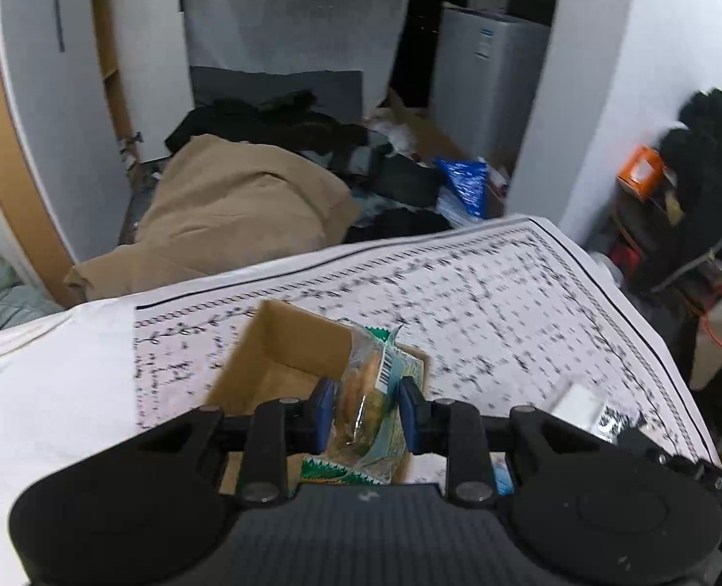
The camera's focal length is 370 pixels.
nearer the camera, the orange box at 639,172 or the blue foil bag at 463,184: the orange box
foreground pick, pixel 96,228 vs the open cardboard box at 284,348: the open cardboard box at 284,348
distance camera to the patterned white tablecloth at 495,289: 46.5 cm
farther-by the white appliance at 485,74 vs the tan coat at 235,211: 46.5 cm
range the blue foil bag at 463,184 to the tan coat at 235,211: 77.6 cm
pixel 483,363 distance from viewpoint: 39.1 cm
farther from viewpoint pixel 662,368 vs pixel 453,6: pixel 453,6
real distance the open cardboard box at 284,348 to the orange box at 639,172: 98.4 cm
